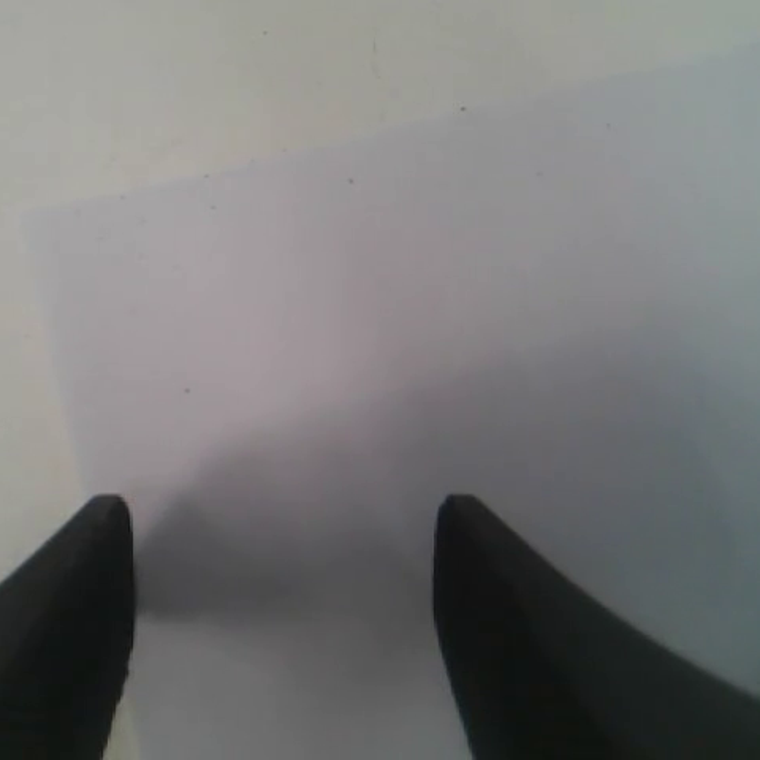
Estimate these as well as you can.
Tell me if the tool tip is pointed at the sheet at pixel <402, 317> with no more than 20 mm of miss.
Answer: No.
